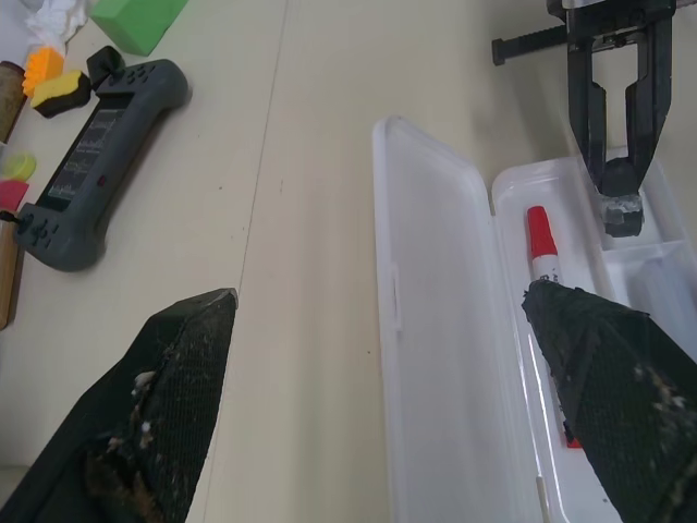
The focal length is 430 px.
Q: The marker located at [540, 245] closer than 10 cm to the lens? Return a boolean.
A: false
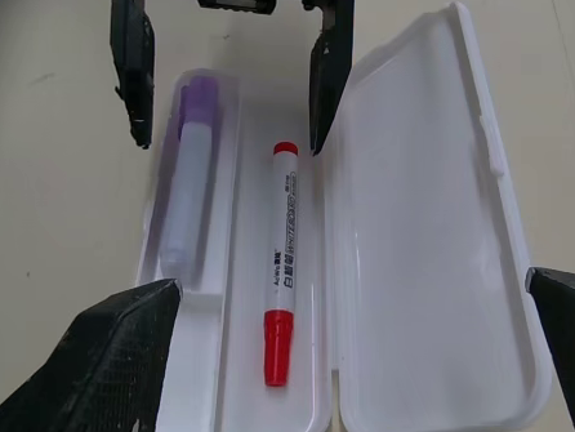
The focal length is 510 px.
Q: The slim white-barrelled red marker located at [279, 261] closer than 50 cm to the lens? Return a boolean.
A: true
